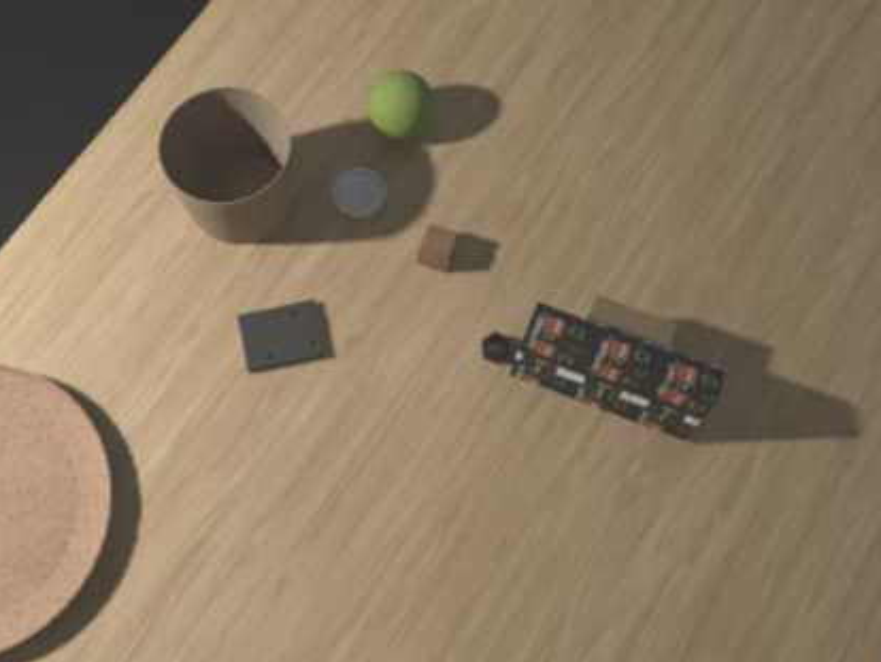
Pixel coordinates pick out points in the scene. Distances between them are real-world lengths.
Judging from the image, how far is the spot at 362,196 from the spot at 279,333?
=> 16.9 centimetres.
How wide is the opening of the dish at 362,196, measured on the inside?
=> 4.9 centimetres.
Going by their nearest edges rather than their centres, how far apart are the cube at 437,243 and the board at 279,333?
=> 10.8 centimetres.
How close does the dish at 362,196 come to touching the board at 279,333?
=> 9.7 centimetres.
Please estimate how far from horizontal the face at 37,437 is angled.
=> 0°.
